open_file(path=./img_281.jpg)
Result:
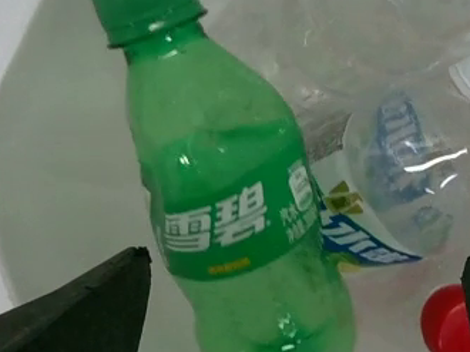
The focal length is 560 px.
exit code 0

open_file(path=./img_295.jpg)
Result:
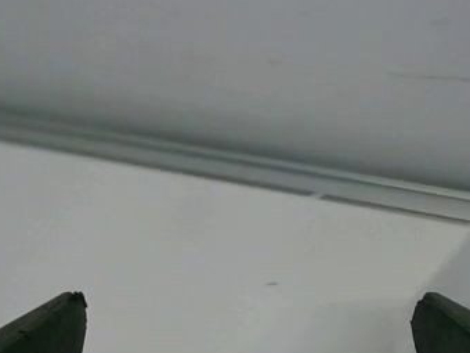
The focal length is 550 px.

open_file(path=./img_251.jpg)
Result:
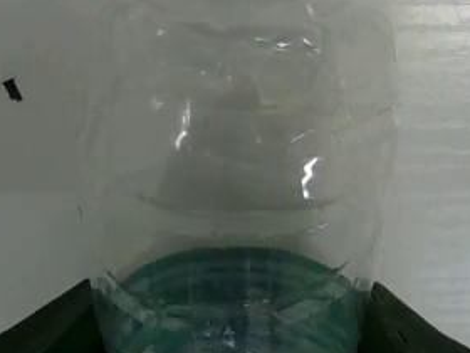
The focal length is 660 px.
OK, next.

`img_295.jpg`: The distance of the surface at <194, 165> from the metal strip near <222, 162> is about 1.5 inches.
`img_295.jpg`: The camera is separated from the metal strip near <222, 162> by 29.1 inches.
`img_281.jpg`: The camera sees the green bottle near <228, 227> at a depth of 7.0 inches.
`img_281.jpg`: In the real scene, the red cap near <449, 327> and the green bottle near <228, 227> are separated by 3.7 inches, point to point.
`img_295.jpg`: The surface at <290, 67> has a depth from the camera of 24.1 inches.
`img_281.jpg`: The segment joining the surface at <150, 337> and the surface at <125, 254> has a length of 2.9 inches.
